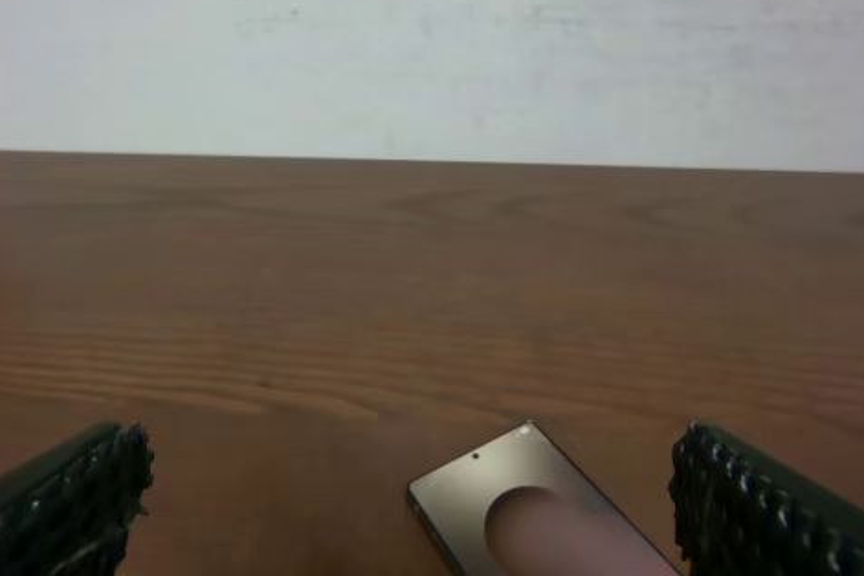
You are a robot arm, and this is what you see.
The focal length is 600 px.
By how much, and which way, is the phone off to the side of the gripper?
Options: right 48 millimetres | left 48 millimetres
right 48 millimetres
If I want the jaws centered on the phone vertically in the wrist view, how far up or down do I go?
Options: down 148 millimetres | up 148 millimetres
down 148 millimetres
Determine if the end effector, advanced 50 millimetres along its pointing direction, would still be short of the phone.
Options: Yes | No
Yes
